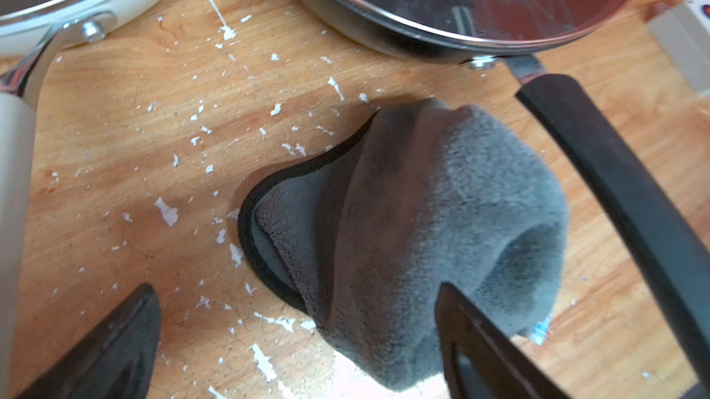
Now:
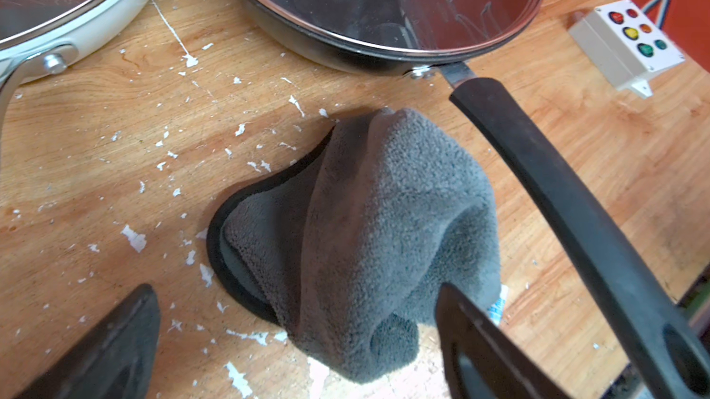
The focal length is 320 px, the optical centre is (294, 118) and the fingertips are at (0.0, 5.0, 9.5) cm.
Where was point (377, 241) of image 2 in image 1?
[429, 251]
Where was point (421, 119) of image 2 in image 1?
[491, 120]
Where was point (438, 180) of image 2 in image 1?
[508, 192]
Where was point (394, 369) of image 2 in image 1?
[427, 377]
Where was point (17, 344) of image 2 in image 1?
[54, 303]
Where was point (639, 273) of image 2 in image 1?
out of view
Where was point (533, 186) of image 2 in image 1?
[613, 204]
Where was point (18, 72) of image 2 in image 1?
[56, 40]
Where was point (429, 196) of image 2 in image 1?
[495, 209]
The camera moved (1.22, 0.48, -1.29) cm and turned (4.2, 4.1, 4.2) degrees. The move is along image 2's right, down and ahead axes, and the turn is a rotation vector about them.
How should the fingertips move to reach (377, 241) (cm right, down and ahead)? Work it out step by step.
Match in image 1: (429, 251)
Lens distortion: small
Corrected for the turn = (429, 251) rotated by (-4.2, -4.1, -4.2) degrees = (417, 265)
Parallax in x = 417 - 377 = 40 px
Pixels from centre = 417 - 294 = 123 px
Depth = (focal length * move right - pixels from centre * move ahead) / parallax = (320 * 1.22 - 123 * (-1.29)) / 40 = (390.4 - (-158.67)) / 40 = 549.07 / 40 = 13.7 cm
Right of the camera ~ 3.6 cm
Down from the camera ~ 4.9 cm
From the fingertips = (right, down, depth) - fingertips = (3.6, 4.9, 13.7) - (0.0, 5.0, 9.5) = (3.6, -0.1, 4.2) cm
If I closed now, would that point be between the fingertips? no
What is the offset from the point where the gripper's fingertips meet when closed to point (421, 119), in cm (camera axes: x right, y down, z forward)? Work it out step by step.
Match in image 1: (491, 120)
Lens distortion: small
Corrected for the turn = (491, 120) rotated by (-4.2, -4.1, -4.2) degrees = (461, 130)
Parallax in x = 461 - 421 = 40 px
Pixels from centre = 461 - 294 = 167 px
Depth = (focal length * move right - pixels from centre * move ahead) / parallax = (320 * 1.22 - 167 * (-1.29)) / 40 = (390.4 - (-215.43)) / 40 = 605.83 / 40 = 15.1 cm
Right of the camera = (x - centre x) * depth / focal length = (421 - 294) * 15.1 / 320 = 6.0 cm
Down from the camera = (y - centre y) * depth / focal length = (119 - 118) * 15.1 / 320 = 0.0 cm
From the fingertips = (right, down, depth) - fingertips = (6.0, 0.0, 15.1) - (0.0, 5.0, 9.5) = (6.0, -5.0, 5.6) cm
If I closed now, would that point be between the fingertips? no
